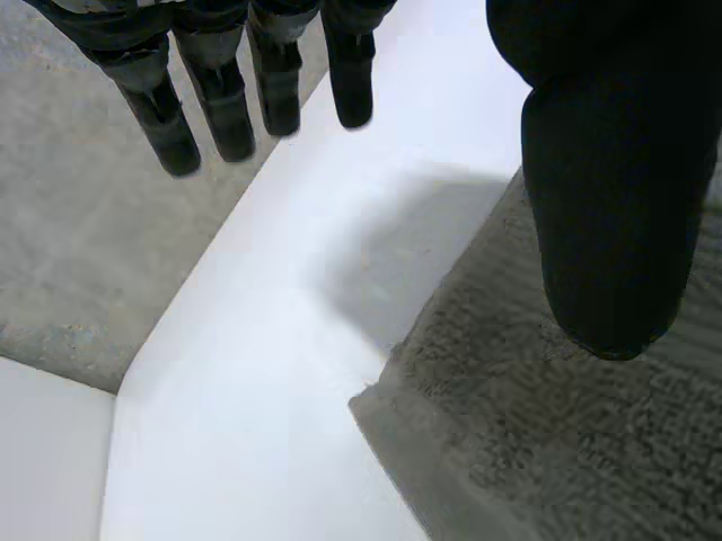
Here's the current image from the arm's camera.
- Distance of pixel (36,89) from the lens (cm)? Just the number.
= 42.5
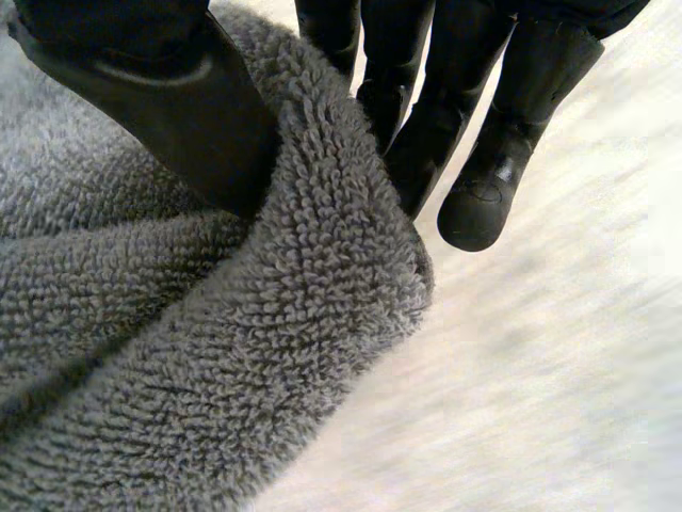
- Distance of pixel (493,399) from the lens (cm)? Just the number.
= 44.8
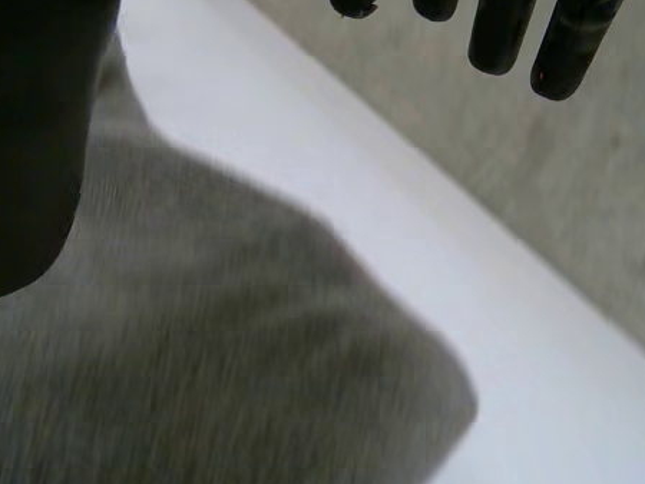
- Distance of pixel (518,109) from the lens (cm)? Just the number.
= 65.9
